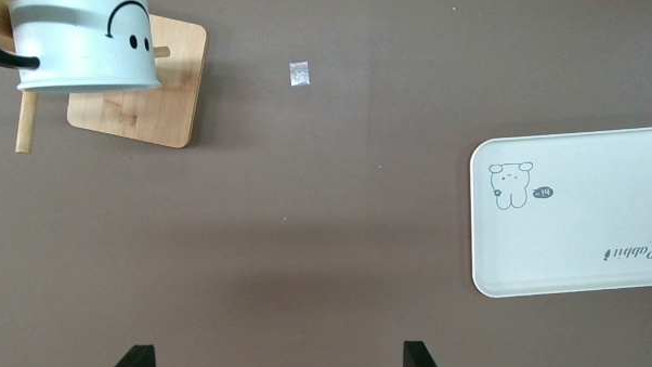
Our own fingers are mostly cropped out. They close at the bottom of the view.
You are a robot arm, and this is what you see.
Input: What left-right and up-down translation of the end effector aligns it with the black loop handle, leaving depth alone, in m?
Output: For a straight-on approach to the black loop handle, shift the end effector 0.176 meters to the left and 0.137 meters up.
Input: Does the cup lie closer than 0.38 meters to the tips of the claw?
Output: yep
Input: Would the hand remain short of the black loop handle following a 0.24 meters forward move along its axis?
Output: nope
